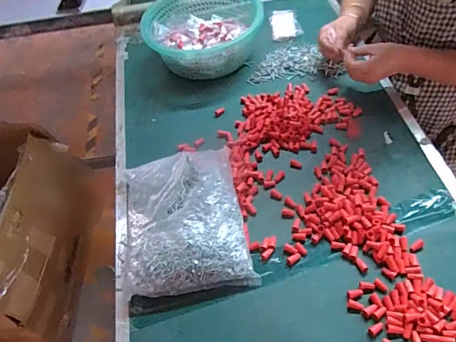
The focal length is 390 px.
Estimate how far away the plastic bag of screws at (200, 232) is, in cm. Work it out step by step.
Endpoints: (189, 152), (189, 293)
Real size ≈ 23.7 cm
Size in the image = 293 − 152 = 141 px
Depth = focal length × real size ÷ size in the image = 390 × 23.7 ÷ 141 = 65.6 cm
